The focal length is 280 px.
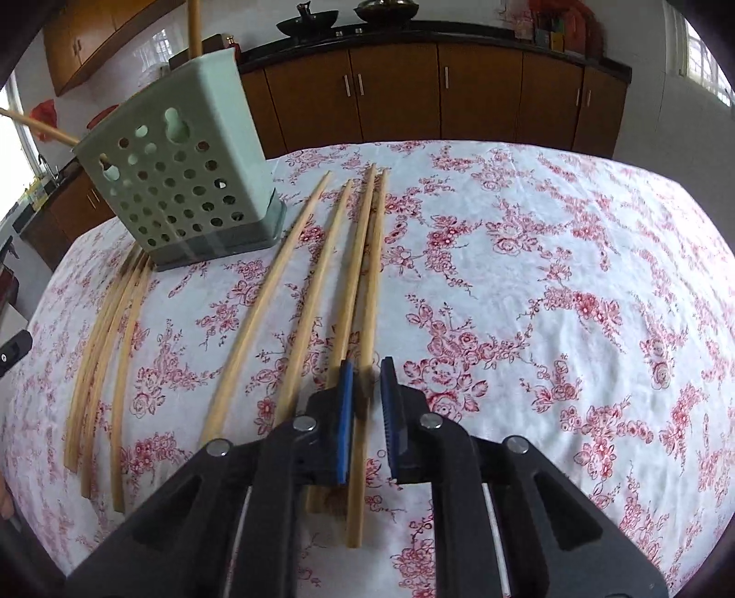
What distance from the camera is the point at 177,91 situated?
94 millimetres

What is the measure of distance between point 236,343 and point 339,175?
18.3cm

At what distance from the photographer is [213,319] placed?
0.164 m

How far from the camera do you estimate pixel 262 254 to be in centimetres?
19.6

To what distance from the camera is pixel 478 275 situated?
161 mm

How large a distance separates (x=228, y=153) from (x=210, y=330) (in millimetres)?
110

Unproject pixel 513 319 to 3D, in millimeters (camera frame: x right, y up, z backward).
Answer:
(81, -10, -139)

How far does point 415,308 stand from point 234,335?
107 mm

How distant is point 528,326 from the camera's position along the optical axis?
0.444ft

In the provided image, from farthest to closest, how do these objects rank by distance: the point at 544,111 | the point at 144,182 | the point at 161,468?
the point at 544,111, the point at 144,182, the point at 161,468

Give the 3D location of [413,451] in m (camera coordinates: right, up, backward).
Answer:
(0.014, -0.044, -0.073)

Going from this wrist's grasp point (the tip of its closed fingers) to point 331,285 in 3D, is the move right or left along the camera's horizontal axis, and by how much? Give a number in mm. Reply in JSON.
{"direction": "left", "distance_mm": 22}

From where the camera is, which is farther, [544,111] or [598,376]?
[544,111]

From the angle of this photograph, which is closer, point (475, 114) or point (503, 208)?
point (503, 208)

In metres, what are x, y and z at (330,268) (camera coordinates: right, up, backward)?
(-0.023, 0.020, -0.177)

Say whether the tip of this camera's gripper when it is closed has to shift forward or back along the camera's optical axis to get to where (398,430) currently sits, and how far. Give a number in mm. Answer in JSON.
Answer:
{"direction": "back", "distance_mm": 51}

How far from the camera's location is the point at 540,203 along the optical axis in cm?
19.9

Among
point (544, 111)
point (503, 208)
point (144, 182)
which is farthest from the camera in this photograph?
point (544, 111)

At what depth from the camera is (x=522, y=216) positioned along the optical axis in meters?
0.191

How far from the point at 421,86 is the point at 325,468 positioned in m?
1.375

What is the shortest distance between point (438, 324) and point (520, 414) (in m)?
0.063

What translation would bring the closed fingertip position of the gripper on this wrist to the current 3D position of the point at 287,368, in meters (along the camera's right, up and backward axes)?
(-0.040, 0.003, -0.004)

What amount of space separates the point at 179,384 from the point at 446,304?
164 mm

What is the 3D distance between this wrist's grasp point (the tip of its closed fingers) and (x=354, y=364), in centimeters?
1.1

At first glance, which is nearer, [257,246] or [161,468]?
[161,468]

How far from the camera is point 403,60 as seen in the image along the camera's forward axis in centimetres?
87.6

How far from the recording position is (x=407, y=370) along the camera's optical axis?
0.132 meters
